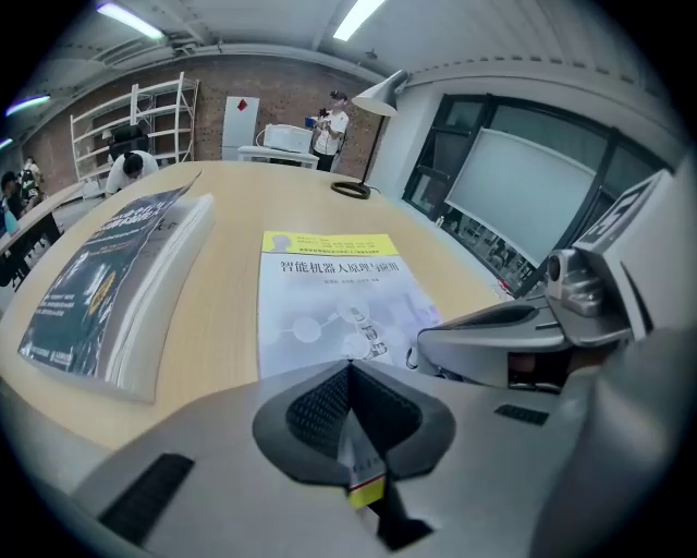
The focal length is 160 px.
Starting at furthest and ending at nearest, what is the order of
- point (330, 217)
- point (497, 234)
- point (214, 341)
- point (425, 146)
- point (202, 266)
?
point (425, 146), point (497, 234), point (330, 217), point (202, 266), point (214, 341)

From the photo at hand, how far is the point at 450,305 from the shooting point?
23.0 centimetres

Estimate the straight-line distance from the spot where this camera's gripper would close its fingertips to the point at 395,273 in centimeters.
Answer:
16.8

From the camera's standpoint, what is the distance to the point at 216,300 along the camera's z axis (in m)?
0.131

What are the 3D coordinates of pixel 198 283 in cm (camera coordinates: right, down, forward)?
(-14.9, 0.4, 13.3)

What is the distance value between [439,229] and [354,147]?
253.6cm

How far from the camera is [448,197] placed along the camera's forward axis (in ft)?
6.815

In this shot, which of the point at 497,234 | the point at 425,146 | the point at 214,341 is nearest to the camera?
the point at 214,341

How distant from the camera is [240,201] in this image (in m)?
0.271

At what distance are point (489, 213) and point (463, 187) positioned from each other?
54.1 centimetres

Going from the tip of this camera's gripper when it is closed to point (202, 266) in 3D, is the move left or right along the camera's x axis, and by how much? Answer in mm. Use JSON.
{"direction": "left", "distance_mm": 168}

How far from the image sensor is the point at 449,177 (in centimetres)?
193.8

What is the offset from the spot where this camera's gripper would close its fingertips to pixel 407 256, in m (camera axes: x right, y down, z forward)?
(0.108, -0.097, 0.190)

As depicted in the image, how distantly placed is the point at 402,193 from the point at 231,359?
11.370 ft

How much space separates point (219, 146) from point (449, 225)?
432.5 centimetres

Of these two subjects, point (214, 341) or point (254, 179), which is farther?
point (254, 179)

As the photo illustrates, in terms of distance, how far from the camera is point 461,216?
197.8 cm

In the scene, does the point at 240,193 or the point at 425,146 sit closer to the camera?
the point at 240,193

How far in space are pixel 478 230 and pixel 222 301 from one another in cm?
255.4

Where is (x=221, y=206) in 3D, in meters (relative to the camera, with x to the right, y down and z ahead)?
(-0.224, -0.131, 0.240)

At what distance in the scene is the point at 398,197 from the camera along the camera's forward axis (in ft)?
9.600

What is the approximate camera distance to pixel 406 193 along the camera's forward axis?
2876 millimetres

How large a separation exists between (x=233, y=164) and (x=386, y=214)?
0.581 meters

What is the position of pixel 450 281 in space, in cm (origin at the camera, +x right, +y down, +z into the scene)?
(19.7, 0.4, 28.3)

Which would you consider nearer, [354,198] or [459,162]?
[354,198]

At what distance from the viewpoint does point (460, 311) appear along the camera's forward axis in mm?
226
